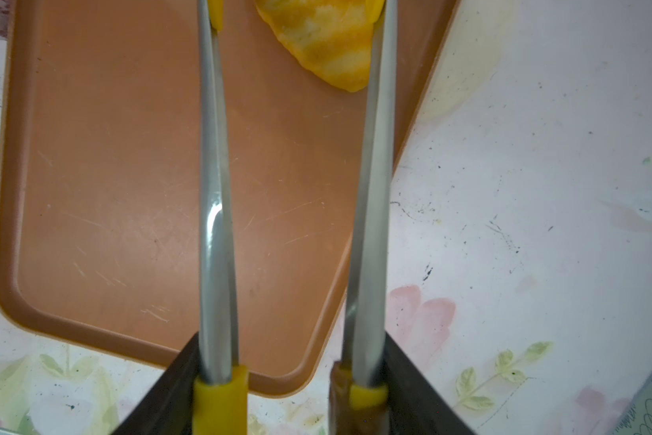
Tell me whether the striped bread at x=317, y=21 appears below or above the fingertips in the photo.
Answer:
Above.
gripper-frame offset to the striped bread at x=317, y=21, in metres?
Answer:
0.016 m right, 0.101 m up, 0.113 m forward.
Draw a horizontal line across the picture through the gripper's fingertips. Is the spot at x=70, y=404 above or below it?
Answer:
Below.
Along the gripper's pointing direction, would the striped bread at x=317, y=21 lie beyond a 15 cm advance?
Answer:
No.
